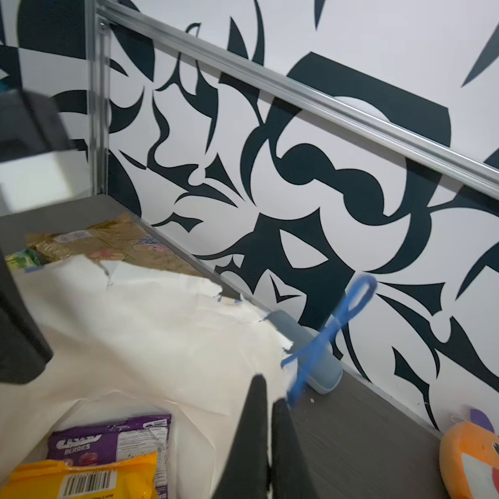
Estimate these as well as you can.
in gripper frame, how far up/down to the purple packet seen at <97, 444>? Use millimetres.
down 206 millimetres

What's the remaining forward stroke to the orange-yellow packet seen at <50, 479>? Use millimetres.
approx. 73 millimetres

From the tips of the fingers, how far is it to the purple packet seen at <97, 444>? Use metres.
approx. 0.302 metres

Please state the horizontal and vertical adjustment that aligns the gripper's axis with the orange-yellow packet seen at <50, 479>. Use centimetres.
left 20.6 centimetres, down 19.2 centimetres

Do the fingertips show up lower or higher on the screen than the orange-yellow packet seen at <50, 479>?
higher

